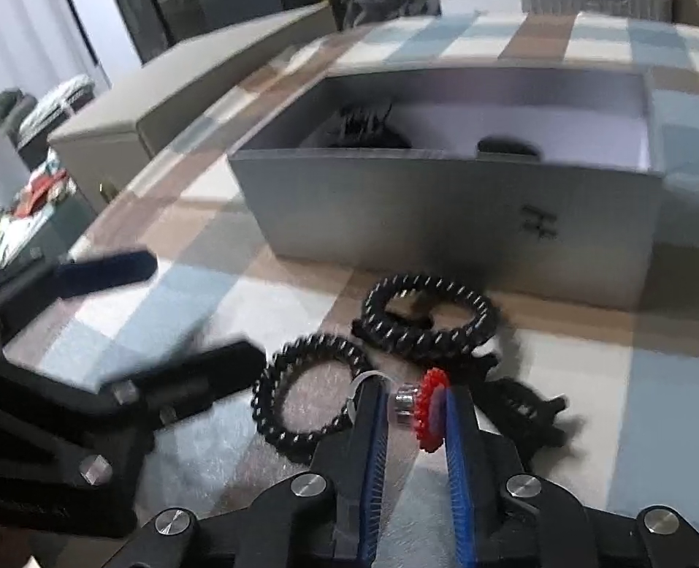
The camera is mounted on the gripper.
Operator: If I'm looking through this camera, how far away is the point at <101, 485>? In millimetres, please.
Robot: 82 millimetres
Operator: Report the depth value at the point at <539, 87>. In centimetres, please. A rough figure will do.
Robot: 20 centimetres
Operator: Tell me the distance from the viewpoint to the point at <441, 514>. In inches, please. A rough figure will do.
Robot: 5 inches
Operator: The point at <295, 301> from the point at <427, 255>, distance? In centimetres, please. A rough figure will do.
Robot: 7 centimetres
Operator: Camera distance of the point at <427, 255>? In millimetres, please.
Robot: 185 millimetres
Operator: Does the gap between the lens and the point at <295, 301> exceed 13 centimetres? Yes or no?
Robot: Yes
